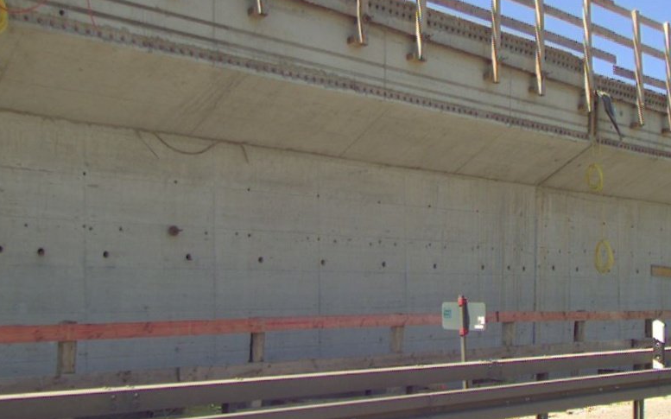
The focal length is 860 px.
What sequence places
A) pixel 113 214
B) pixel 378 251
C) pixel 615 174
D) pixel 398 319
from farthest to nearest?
pixel 615 174 → pixel 378 251 → pixel 398 319 → pixel 113 214

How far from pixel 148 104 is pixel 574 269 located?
30.6ft

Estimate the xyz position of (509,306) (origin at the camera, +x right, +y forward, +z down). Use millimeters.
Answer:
(2970, 14710, 1614)

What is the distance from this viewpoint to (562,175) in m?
15.5

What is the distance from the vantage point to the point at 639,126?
15759 mm

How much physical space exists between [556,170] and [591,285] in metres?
2.54

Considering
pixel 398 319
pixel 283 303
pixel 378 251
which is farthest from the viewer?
pixel 378 251

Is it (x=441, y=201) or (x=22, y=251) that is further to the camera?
(x=441, y=201)

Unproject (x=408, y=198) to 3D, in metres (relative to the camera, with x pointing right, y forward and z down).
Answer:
(1.10, 13.25, -0.15)

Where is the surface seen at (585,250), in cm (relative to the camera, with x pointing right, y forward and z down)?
(474, 1638, 75)

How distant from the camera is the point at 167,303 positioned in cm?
1030

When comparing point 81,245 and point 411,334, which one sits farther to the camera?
point 411,334

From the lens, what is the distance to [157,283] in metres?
10.2

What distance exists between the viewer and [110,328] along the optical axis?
8032mm

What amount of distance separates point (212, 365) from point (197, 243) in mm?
2277

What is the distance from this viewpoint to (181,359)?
10351 mm

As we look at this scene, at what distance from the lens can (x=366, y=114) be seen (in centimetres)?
1166

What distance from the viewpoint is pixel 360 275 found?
12.4 m

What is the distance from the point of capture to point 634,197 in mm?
17667

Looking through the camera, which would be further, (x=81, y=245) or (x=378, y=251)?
(x=378, y=251)

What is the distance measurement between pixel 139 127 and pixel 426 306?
540 centimetres

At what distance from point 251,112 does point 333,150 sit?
183 centimetres

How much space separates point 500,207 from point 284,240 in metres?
4.73
